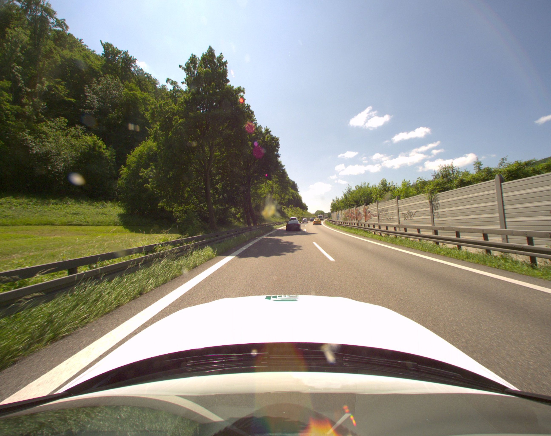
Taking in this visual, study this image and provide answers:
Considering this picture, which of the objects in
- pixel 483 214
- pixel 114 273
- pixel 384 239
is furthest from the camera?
pixel 384 239

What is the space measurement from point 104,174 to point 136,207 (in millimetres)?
12960

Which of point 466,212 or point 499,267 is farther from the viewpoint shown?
point 466,212

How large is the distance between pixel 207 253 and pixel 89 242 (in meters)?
15.0

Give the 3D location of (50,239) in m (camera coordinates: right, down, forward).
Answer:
(-18.14, 1.77, 16.36)

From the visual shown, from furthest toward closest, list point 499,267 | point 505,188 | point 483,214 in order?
point 483,214
point 505,188
point 499,267

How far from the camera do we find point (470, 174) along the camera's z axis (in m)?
11.6

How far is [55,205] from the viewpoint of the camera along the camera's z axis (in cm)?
2486

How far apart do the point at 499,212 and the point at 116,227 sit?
32619 millimetres

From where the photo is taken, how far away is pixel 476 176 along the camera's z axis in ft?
36.8

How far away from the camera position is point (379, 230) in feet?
53.9

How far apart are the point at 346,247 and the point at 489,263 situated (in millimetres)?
5469

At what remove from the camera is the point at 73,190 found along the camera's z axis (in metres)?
33.1

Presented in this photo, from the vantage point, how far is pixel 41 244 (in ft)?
47.8

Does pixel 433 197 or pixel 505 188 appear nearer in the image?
pixel 505 188

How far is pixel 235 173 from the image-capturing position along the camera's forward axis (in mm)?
24670

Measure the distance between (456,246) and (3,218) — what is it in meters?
34.8

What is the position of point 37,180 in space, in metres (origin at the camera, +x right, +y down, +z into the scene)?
(-37.88, -5.55, 32.26)

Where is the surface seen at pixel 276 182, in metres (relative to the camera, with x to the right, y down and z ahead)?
(-0.87, -10.21, 63.01)

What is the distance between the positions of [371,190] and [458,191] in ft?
70.2

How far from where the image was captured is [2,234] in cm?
1653

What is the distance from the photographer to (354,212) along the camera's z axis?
29.7 meters

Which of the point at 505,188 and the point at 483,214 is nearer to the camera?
the point at 505,188
